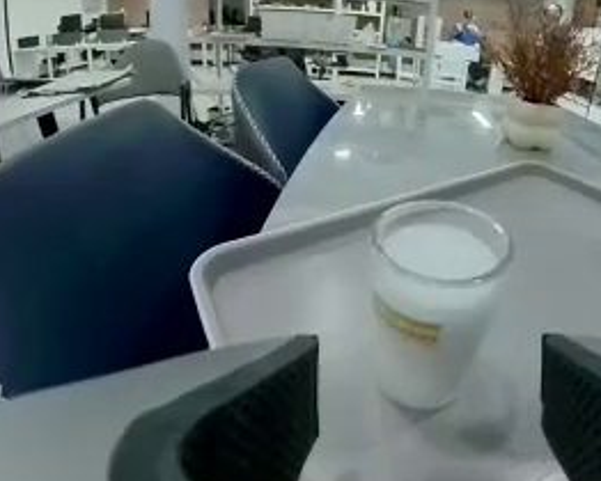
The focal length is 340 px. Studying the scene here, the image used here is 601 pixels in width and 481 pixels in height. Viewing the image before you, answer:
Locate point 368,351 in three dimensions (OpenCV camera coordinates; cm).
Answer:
(3.4, 6.2, 19.1)

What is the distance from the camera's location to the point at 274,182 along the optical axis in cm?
53.3

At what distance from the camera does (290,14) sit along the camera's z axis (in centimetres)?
226.1

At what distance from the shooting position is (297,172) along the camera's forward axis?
16.63 inches

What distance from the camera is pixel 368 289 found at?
0.23 metres

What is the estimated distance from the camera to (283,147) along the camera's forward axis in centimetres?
60.7

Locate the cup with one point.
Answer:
[436, 294]

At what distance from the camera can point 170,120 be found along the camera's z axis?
0.42 m

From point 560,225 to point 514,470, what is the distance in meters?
0.24

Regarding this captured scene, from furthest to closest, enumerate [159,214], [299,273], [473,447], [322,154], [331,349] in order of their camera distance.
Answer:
[322,154] > [159,214] > [299,273] > [331,349] > [473,447]

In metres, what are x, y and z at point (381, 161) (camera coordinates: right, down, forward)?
(0.104, -0.104, 0.445)

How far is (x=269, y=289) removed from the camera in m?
0.23

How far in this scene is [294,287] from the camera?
0.23m

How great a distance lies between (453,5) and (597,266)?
584.9 cm

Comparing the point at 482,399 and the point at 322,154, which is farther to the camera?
the point at 322,154

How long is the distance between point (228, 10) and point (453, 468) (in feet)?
28.16

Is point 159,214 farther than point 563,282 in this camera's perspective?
Yes

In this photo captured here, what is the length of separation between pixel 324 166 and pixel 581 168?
1.283ft
